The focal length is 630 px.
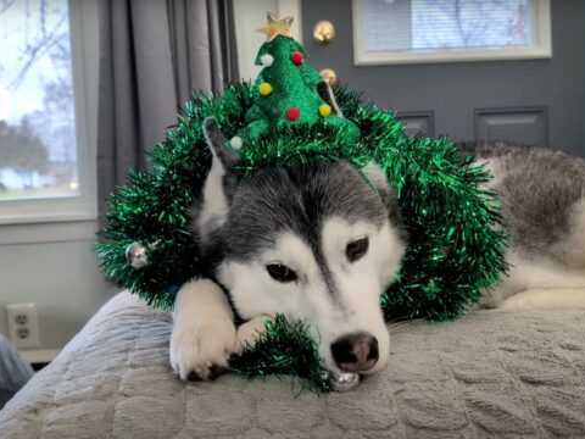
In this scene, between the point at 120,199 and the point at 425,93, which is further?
the point at 425,93

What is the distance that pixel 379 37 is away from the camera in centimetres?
252

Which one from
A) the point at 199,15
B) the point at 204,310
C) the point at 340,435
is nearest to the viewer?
the point at 340,435

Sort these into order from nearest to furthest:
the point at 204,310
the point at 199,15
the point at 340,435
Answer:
1. the point at 340,435
2. the point at 204,310
3. the point at 199,15

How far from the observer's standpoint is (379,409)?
70 centimetres

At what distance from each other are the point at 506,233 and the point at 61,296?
1.96 meters

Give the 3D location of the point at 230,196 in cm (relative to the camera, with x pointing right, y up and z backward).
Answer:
(-10, 4, -99)

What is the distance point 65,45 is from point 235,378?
2265 millimetres

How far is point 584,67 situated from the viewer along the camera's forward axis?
2.54m

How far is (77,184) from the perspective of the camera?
272 cm

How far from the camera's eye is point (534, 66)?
99.9 inches

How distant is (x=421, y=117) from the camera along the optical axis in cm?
255

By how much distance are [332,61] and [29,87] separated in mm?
1285

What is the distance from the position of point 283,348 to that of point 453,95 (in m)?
1.97

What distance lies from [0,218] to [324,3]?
1570 mm

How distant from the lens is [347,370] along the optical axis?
0.78 m

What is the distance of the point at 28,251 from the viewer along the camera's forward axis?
2.60 meters

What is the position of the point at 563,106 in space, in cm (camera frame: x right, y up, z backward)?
(109, 45, -255)

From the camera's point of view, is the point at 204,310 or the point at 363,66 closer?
the point at 204,310

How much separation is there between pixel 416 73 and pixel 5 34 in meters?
1.72

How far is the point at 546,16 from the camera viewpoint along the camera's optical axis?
2.52m

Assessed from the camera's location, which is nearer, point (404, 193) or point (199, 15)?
point (404, 193)

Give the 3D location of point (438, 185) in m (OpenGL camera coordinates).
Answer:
(0.22, 0.05, -0.95)
